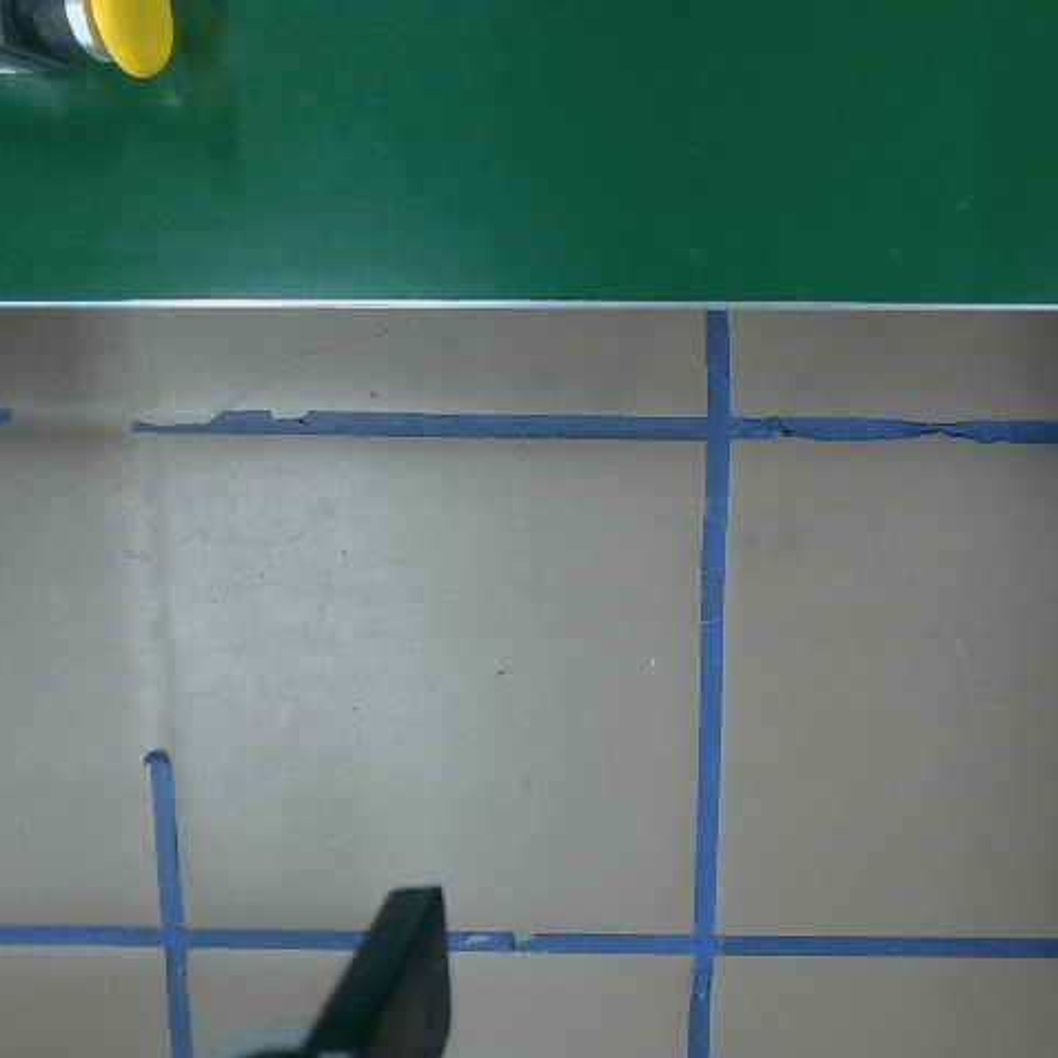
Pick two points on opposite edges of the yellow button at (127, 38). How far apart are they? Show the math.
Actual size ≈ 2.4 cm
Endpoints: (100, 38), (174, 38)
Size in pixels = 174 - 100 = 74 px
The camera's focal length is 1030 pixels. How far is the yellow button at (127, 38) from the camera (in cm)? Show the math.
Depth = focal length * actual size / size in pixels = 1030 * 2.4 / 74 = 33.4 cm
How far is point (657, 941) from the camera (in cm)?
48.3
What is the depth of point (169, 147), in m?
0.352
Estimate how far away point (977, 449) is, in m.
0.443
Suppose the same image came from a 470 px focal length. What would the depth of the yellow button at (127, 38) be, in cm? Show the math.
Depth = focal length * actual size / size in pixels = 470 * 2.4 / 74 = 15.2 cm
